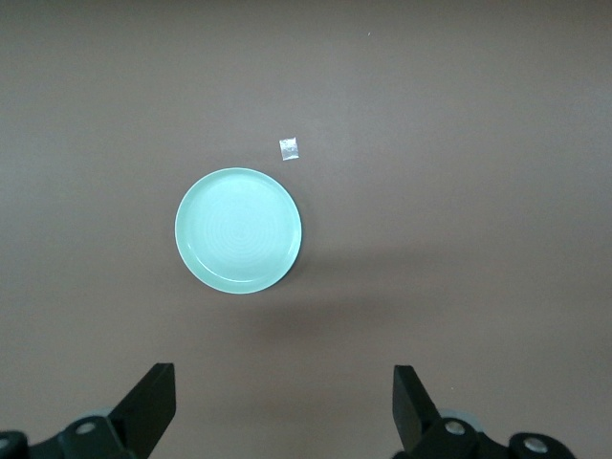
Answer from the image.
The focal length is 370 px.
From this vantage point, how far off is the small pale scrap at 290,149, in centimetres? approx. 53.8 cm
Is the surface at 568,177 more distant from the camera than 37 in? no
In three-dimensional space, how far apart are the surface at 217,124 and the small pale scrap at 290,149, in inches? approx. 4.4 in
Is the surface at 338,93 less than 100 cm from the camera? yes
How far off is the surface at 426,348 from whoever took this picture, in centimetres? approx. 56.9 cm
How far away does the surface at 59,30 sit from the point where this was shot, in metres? approx. 0.523 m
